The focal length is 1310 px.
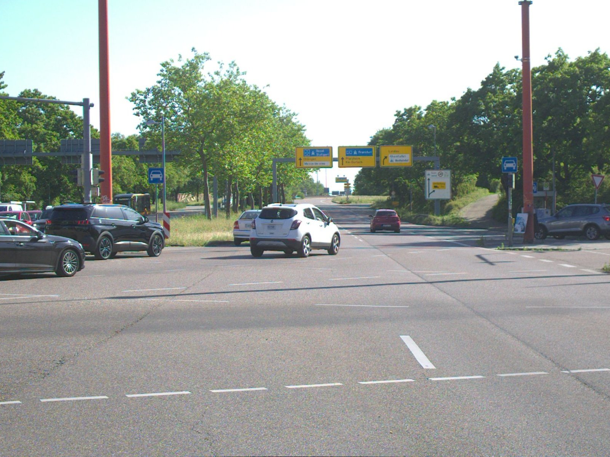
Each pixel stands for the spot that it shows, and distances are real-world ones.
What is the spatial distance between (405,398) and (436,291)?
512 inches

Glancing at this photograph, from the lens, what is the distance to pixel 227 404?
1058cm

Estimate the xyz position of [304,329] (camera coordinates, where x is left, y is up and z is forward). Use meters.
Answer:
(0.01, -1.26, 16.41)

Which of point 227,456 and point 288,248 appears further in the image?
point 288,248

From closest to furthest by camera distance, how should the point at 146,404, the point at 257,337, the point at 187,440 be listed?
the point at 187,440 → the point at 146,404 → the point at 257,337

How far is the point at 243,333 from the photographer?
15.9 metres

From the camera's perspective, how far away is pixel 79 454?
8.28 meters

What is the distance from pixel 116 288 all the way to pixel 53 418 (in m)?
14.6

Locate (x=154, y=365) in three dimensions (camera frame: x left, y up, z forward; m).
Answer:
(1.48, -1.34, 12.80)

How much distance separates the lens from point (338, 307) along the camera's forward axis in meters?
19.9

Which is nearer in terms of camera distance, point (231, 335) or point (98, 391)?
point (98, 391)

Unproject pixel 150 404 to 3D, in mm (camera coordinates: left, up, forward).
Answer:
(1226, -1391, 10367)

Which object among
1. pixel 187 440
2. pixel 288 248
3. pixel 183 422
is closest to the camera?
pixel 187 440

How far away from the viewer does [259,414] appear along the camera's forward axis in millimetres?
10014

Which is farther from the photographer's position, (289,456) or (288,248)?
(288,248)

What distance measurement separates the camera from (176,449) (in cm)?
858

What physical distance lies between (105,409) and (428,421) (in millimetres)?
2497

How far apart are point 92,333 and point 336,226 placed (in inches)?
1013

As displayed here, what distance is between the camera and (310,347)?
14392mm

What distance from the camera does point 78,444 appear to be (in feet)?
28.6

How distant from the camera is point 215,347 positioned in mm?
14209

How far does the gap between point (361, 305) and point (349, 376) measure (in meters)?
8.14

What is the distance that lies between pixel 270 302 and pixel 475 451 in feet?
40.1
